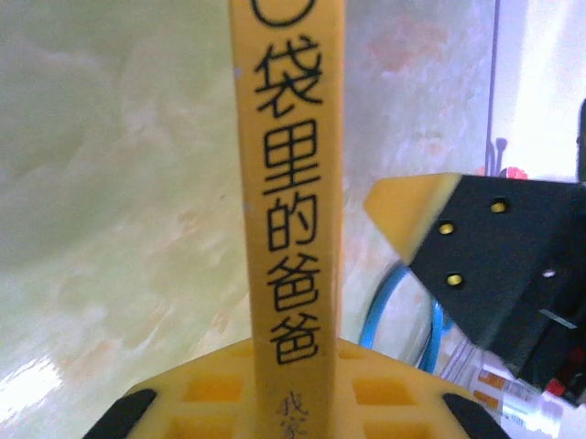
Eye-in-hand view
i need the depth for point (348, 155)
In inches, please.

about 8.1 inches

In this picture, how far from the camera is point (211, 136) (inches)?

about 5.4 inches

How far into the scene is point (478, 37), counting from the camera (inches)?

about 12.8 inches

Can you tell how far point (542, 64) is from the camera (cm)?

about 38.4 centimeters

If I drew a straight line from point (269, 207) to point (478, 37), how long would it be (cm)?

about 36.6 centimeters

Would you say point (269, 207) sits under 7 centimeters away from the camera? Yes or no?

yes

